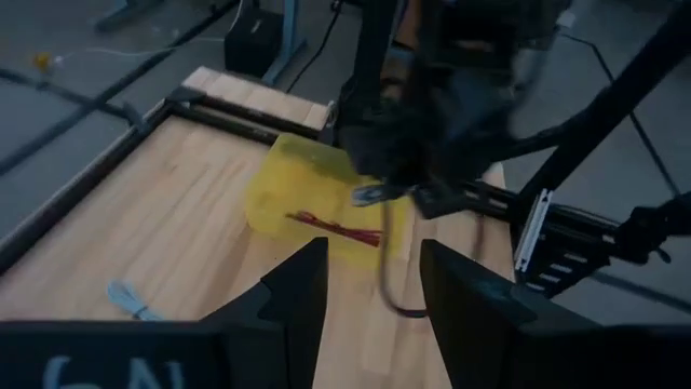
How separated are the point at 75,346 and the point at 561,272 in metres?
0.881

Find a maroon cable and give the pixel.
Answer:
[337, 227]

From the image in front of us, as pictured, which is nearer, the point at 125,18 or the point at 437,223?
the point at 437,223

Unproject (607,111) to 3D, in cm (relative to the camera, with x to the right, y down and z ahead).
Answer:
(37.8, -12.5, 50.4)

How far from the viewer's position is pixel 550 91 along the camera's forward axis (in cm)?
310.6

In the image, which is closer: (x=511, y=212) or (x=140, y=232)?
(x=140, y=232)

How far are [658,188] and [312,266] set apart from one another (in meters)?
3.283

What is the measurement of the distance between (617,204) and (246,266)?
8.425 ft

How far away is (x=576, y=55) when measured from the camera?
12.578 ft

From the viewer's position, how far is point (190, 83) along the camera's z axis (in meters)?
0.779

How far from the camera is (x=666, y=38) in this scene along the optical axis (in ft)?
1.415

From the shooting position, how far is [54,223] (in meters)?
0.511

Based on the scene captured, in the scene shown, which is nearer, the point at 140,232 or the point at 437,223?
the point at 140,232

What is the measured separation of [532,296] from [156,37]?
9.816 feet

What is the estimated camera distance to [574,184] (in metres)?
2.306

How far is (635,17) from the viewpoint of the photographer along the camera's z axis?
503.9cm

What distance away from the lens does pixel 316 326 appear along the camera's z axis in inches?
3.35

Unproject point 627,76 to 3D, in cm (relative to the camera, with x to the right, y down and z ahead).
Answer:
(38.2, -16.6, 47.2)
